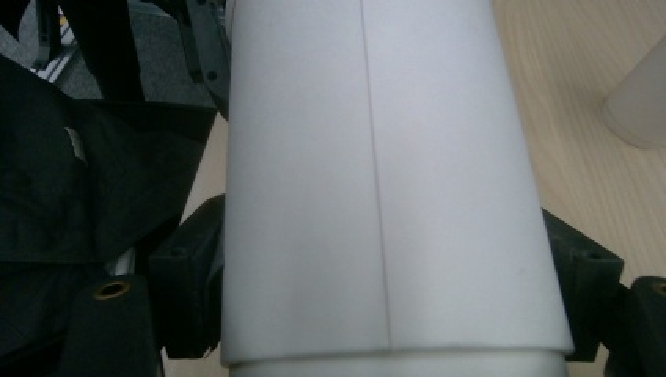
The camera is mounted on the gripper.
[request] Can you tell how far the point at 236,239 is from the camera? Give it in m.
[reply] 0.067 m
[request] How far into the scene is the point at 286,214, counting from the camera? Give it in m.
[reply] 0.062 m
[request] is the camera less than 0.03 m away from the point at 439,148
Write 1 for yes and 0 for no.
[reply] 0
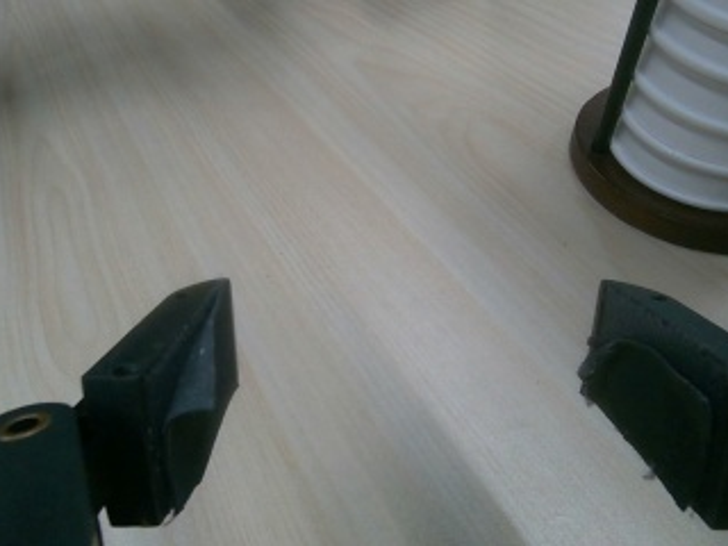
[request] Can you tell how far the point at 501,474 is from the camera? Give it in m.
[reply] 0.142 m
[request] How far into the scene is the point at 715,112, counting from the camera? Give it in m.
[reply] 0.158 m
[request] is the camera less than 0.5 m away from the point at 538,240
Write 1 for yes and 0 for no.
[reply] 1
